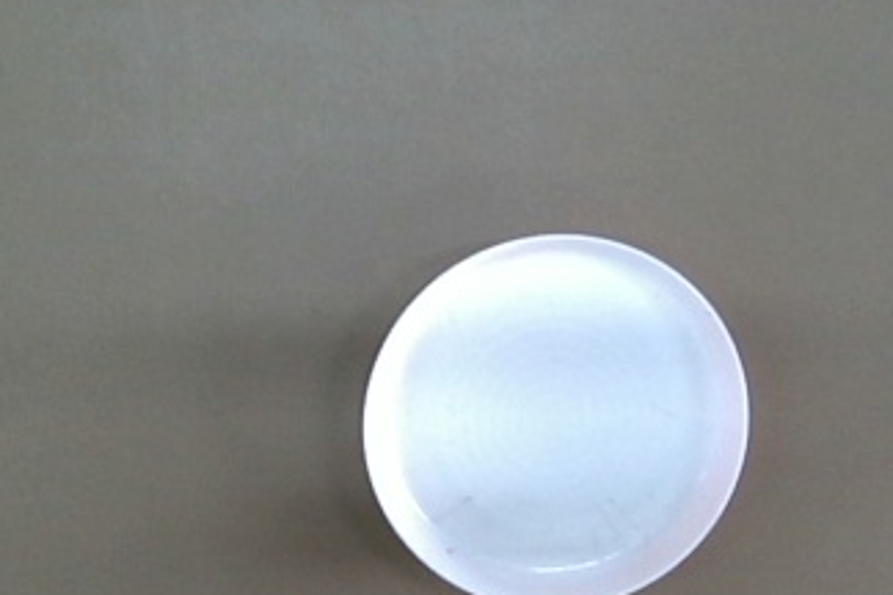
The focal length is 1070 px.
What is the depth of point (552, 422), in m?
0.528
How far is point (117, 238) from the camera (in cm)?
50.4
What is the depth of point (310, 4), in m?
0.483
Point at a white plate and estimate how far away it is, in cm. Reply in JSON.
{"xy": [558, 406], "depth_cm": 52.6}
